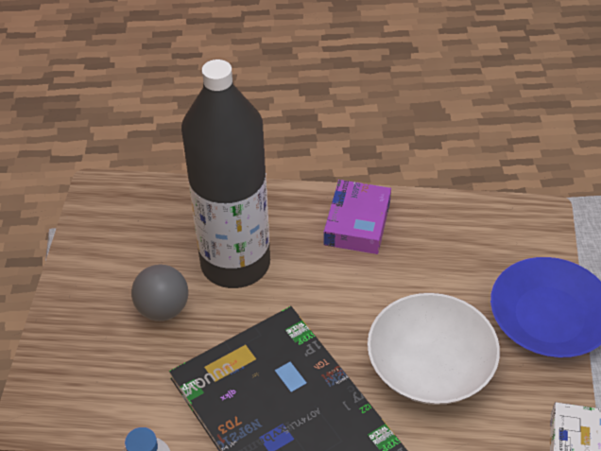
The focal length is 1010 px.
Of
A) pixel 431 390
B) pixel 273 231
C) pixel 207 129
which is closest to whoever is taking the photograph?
pixel 207 129

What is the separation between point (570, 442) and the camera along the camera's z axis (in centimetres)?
107.0

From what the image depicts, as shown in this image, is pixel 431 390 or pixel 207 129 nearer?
pixel 207 129

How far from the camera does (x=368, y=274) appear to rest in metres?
1.256

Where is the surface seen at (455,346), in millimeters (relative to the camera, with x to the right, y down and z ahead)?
(180, 141, 1179)

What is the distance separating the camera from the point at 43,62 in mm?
2499

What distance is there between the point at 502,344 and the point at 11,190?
1365 millimetres

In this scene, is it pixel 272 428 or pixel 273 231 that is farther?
pixel 273 231

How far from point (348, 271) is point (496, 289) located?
18.3 cm

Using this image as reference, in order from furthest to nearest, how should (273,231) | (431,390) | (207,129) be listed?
(273,231) > (431,390) > (207,129)

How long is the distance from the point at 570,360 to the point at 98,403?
0.541 m

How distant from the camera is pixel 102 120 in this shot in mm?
2362

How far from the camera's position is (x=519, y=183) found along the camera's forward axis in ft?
7.268

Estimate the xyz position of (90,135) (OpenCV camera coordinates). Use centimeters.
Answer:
(-48.0, -20.5, 233.0)

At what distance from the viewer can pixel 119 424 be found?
112.5cm

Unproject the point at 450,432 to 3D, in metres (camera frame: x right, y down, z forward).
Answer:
(0.164, 0.227, 1.111)

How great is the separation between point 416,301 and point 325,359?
0.417 ft

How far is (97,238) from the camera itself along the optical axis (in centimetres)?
130.0

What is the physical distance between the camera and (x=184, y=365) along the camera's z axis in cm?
115.4

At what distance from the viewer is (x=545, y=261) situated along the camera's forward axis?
123.9 centimetres

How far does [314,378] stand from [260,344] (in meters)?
0.077

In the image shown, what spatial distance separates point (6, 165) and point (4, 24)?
51.3 centimetres
